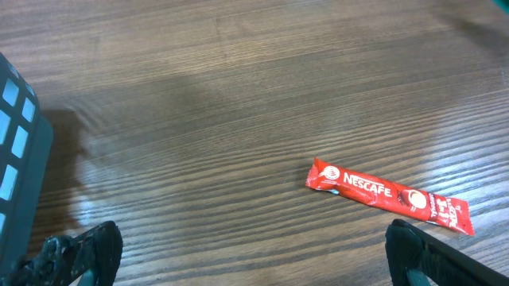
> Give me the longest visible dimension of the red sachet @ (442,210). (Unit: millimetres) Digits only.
153
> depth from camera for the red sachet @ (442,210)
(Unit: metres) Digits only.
0.239
